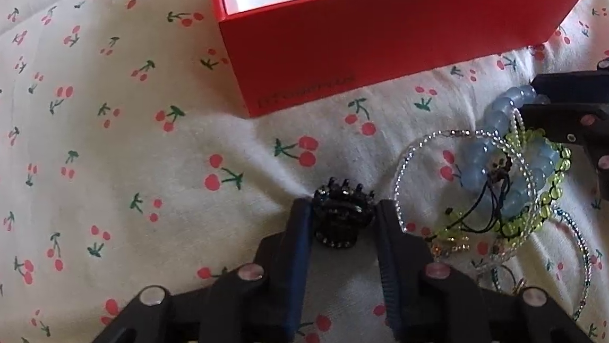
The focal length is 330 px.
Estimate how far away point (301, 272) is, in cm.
8.5
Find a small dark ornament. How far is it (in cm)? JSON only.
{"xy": [342, 210], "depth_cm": 11.1}
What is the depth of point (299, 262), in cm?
8.6
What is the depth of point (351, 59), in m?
0.12
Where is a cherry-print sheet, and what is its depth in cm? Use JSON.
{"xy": [100, 161], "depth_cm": 11.0}
